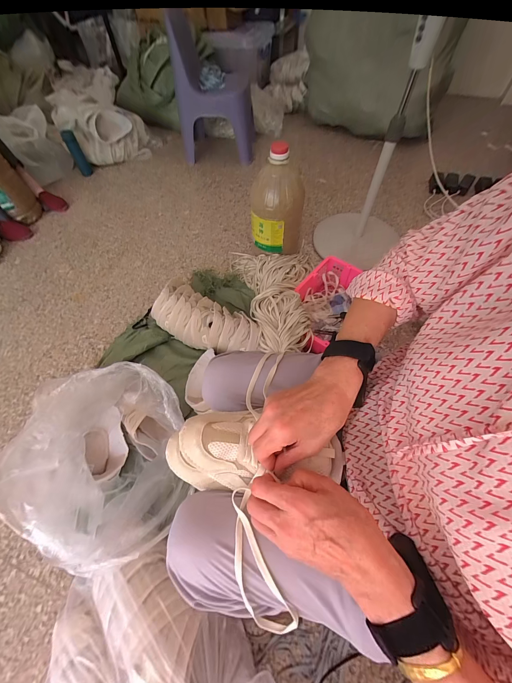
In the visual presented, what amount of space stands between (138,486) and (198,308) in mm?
519

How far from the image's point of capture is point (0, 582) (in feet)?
2.054

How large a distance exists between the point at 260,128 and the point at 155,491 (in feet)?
7.567

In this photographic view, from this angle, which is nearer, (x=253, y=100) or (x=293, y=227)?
(x=293, y=227)

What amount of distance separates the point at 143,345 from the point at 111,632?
2.216 ft

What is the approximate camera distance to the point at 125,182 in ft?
4.545

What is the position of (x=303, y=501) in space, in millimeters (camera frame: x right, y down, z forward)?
(46, 153, 253)

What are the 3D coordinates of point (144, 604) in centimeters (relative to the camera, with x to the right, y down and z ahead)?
(-19.8, 46.4, 46.7)

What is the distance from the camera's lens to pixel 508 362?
20.6 cm

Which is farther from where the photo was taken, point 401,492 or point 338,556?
point 401,492

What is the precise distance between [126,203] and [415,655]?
163.8 cm

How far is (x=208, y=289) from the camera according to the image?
104.5 centimetres

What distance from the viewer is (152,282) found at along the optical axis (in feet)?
3.607

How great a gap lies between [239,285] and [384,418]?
2.845 feet

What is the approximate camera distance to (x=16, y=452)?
471 millimetres

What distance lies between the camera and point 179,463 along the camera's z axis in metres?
0.363

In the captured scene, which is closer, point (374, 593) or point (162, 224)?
point (374, 593)

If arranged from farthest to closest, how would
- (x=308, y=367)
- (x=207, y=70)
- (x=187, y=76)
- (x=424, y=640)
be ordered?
(x=207, y=70), (x=187, y=76), (x=308, y=367), (x=424, y=640)

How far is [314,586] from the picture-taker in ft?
0.956

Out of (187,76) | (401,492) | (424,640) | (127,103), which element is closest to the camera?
(424,640)

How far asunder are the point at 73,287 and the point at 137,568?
101.3cm

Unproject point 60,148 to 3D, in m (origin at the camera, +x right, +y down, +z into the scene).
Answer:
(-0.932, -0.919, 1.261)

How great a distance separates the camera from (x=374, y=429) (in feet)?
1.116
